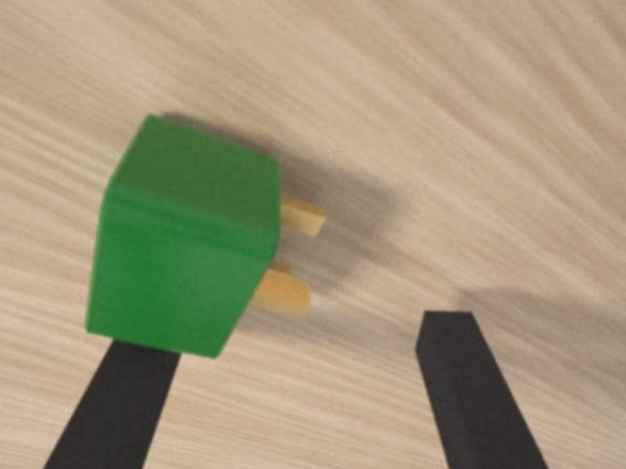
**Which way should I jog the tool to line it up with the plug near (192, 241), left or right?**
left

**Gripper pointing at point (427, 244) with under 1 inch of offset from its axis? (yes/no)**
no

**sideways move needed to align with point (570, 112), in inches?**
right: 2.4 inches

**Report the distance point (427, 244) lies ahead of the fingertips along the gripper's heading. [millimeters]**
10 millimeters

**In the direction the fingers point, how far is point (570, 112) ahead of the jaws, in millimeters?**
5 millimeters

